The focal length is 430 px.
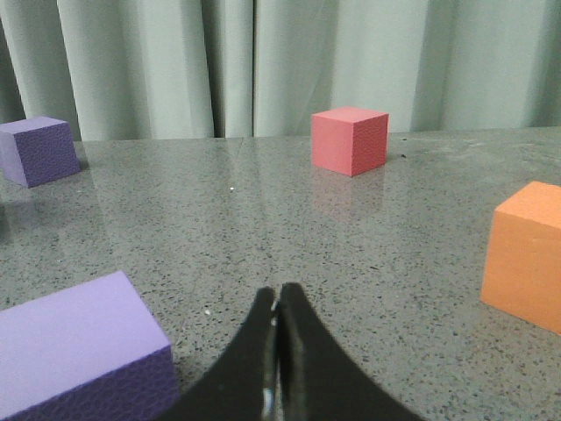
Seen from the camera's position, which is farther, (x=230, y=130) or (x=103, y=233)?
(x=230, y=130)

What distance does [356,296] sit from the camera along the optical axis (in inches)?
10.68

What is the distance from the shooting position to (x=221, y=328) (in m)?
0.25

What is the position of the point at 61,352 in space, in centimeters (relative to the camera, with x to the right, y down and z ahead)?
(-7.4, 5.2, 15.0)

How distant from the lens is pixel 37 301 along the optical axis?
0.581ft

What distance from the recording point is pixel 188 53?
1.914 ft

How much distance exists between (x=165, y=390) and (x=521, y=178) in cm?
41.9

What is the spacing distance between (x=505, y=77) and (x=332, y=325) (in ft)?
1.72

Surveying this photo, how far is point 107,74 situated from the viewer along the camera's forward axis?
62.0 centimetres

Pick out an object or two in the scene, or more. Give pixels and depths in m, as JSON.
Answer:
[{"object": "red cube", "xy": [349, 139], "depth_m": 0.452}]

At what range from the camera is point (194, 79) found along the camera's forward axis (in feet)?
1.96

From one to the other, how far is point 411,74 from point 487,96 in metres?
0.13

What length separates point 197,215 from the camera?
39.1cm

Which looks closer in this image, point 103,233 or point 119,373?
point 119,373

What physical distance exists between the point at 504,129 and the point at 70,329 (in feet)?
2.06

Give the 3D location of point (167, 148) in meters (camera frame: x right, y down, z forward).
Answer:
(-0.149, -0.070, 0.586)

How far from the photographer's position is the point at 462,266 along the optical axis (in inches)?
11.78
